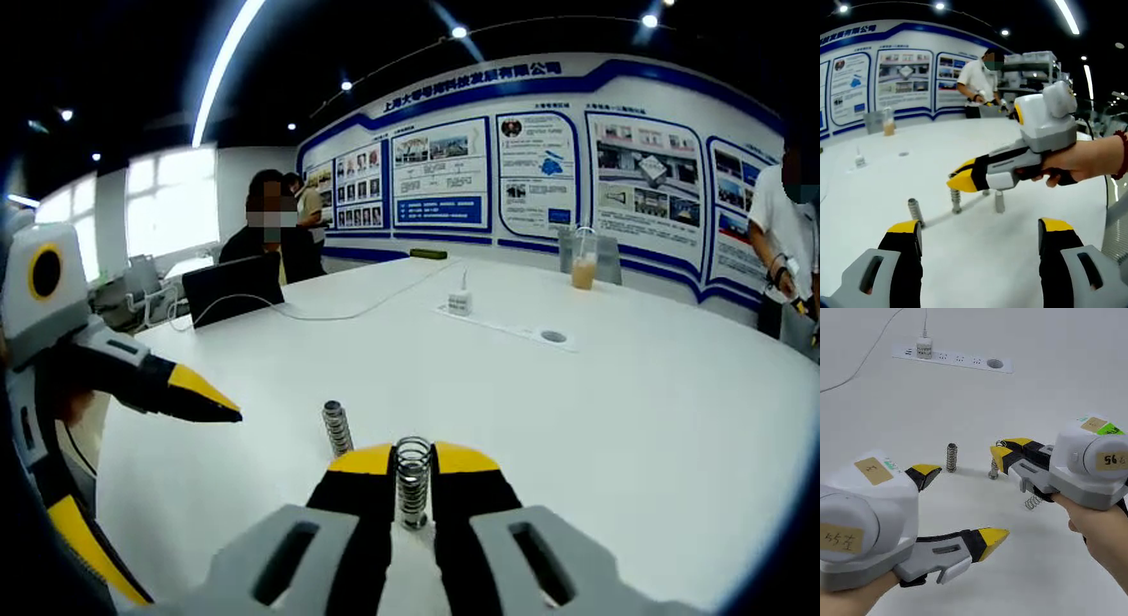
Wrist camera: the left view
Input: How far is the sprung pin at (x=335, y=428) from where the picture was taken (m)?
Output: From the lens, the sprung pin at (x=335, y=428) is about 0.16 m away.
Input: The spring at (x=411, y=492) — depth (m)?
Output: From where the picture was taken, the spring at (x=411, y=492) is about 0.11 m away.
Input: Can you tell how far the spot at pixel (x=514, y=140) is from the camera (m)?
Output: The spot at pixel (x=514, y=140) lies at roughly 1.73 m from the camera.
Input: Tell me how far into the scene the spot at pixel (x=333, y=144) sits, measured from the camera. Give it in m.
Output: Looking through the camera, the spot at pixel (x=333, y=144) is about 3.17 m away.
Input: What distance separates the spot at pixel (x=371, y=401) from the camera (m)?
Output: The distance between the lens and the spot at pixel (x=371, y=401) is 0.26 m.
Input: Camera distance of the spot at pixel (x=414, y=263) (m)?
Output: Looking through the camera, the spot at pixel (x=414, y=263) is about 0.97 m away.
